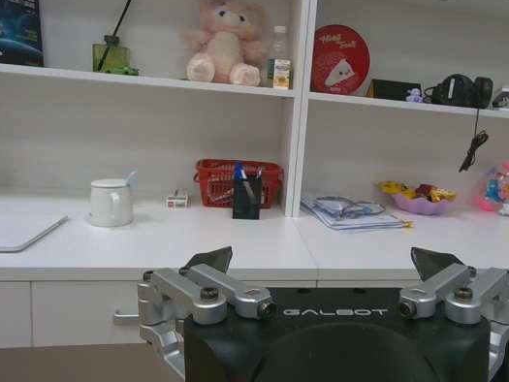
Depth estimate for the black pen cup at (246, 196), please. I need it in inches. 38.9in.
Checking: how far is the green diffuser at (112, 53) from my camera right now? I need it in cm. 108.0cm.
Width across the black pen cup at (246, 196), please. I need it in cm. 7.0cm.
